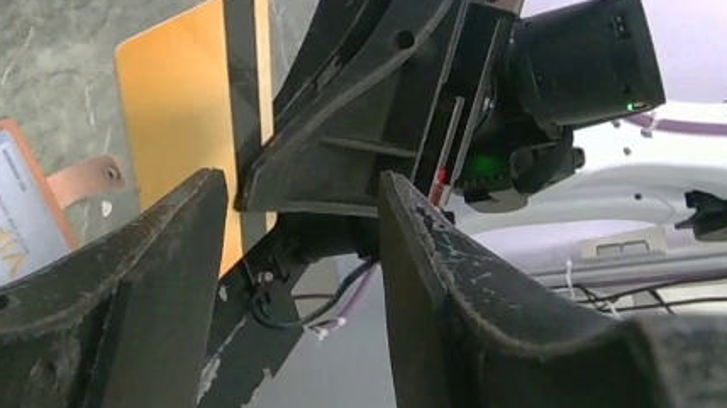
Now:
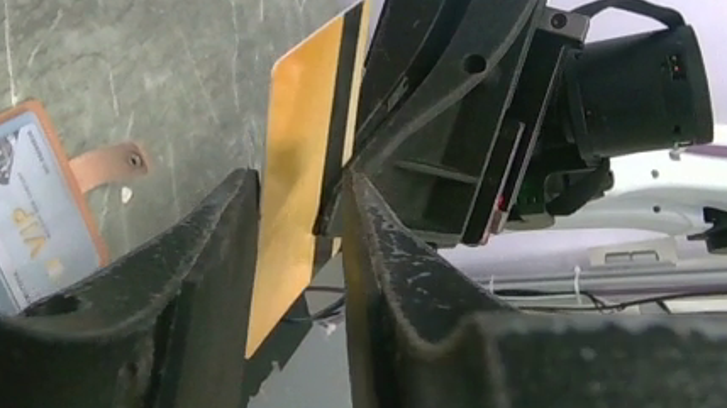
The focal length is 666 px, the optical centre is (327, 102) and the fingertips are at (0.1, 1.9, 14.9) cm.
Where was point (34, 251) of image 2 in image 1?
[13, 268]
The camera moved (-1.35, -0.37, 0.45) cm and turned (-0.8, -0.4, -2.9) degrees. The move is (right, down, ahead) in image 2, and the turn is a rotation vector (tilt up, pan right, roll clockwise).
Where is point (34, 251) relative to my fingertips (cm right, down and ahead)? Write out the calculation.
In image 1: (13, 268)
Lens distortion: small
With the camera's turn undone = (13, 268) rotated by (0.8, 0.4, 2.9) degrees = (12, 242)
Shift in x = 12 − 34 = -22 px
Pixels from centre = 12 − 327 = -315 px
Depth = (focal length × move right − pixels from centre × move ahead) ÷ shift = (666 × (-1.35) − (-315) × 0.45) ÷ (-22) = (-899.1 − (-141.75)) ÷ (-22) = -757.35 ÷ (-22) = 34.4 cm
Right of the camera = (x − centre x) × depth ÷ focal length = (34 − 327) × 34.4 ÷ 666 = -15.1 cm
Down from the camera = (y − centre y) × depth ÷ focal length = (251 − 102) × 34.4 ÷ 666 = 7.7 cm
Offset = (right, down, depth) − fingertips = (-15.1, 7.7, 34.4) − (0.1, 1.9, 14.9) = (-15.2, 5.8, 19.5) cm
Between the fingers? no
